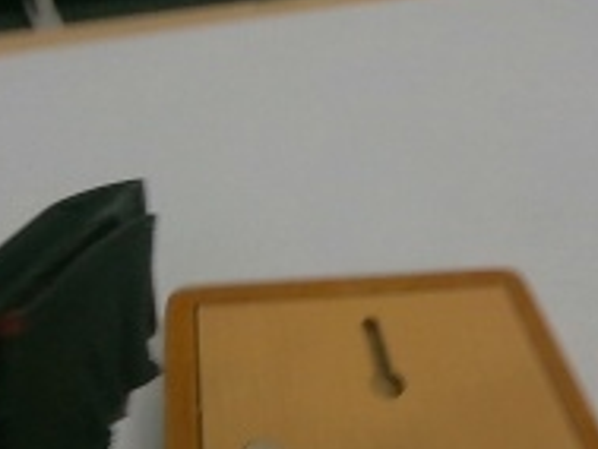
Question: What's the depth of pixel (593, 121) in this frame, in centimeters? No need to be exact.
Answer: 36

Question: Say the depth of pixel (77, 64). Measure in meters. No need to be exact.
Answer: 0.36

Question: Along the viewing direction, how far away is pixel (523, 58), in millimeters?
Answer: 405

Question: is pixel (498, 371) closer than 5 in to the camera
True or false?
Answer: false

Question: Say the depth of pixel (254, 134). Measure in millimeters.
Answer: 325

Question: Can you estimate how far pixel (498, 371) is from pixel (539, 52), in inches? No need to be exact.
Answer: 11

